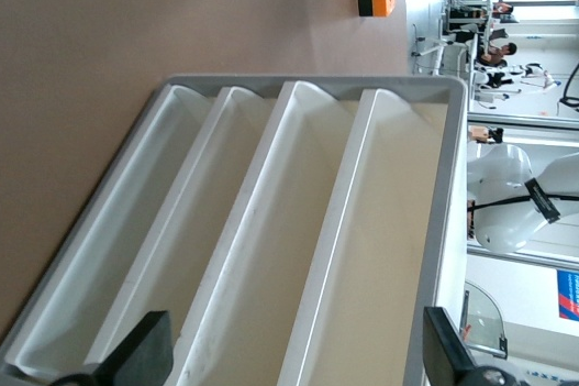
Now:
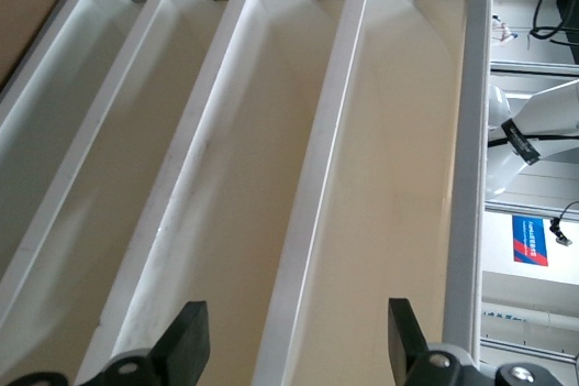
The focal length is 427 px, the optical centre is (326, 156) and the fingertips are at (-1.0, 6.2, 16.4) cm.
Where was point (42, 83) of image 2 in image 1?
[140, 159]
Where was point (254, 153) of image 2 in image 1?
[288, 217]
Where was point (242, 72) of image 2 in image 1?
[282, 155]
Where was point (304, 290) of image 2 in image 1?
[316, 325]
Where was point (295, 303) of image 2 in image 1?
[308, 330]
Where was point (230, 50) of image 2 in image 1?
[274, 142]
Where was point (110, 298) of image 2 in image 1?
[187, 319]
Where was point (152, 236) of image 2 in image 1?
[216, 278]
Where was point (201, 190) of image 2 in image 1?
[250, 245]
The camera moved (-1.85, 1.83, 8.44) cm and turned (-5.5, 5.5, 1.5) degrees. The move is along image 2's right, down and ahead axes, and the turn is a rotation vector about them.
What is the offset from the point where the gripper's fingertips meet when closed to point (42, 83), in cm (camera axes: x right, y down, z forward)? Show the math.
In image 1: (140, 159)
Lens distortion: small
With the camera's turn undone = (140, 159) rotated by (5.5, -5.5, -1.5) degrees = (88, 123)
Shift in x = 88 − 42 = 46 px
Pixels from centre = 88 − 326 = -238 px
Depth = (focal length × move right − pixels from centre × move ahead) / shift = (427 × (-1.85) − (-238) × 8.44) / 46 = (-789.95 − (-2008.72)) / 46 = 1218.77 / 46 = 26.5 cm
Right of the camera ≈ -17.8 cm
Down from the camera ≈ -4.6 cm
From the fingertips = (right, down, depth) − fingertips = (-17.8, -4.6, 26.5) − (-1.0, 6.2, 16.4) = (-16.8, -10.8, 10.1) cm
If I closed now, would that point be between the fingertips? no
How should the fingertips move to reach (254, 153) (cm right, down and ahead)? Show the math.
In image 1: (288, 217)
Lens distortion: small
With the camera's turn undone = (288, 217) rotated by (5.5, -5.5, -1.5) degrees = (248, 178)
Shift in y = 178 − 153 = 25 px
Pixels from centre = 178 − 156 = 22 px
Depth = (focal length × move down − pixels from centre × move ahead) / shift = (427 × 1.83 − 22 × 8.44) / 25 = (781.41 − 185.68) / 25 = 595.73 / 25 = 23.8 cm
Right of the camera = (x − centre x) × depth / focal length = (254 − 326) × 23.8 / 427 = -4.0 cm
Down from the camera = (y − centre y) × depth / focal length = (153 − 156) × 23.8 / 427 = -0.2 cm
From the fingertips = (right, down, depth) − fingertips = (-4.0, -0.2, 23.8) − (-1.0, 6.2, 16.4) = (-3.0, -6.4, 7.4) cm
If I closed now, would that point be between the fingertips? no
